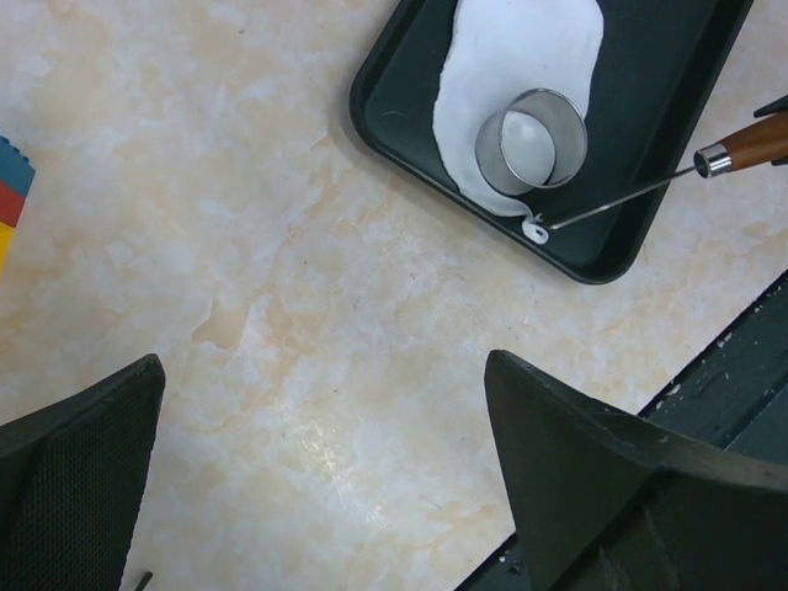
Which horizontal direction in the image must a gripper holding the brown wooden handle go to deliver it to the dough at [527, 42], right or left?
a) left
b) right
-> a
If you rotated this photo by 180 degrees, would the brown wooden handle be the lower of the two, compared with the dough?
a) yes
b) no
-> b
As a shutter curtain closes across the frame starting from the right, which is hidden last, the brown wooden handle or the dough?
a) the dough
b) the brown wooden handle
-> a
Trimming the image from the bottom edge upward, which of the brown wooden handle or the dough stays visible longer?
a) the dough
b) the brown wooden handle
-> a
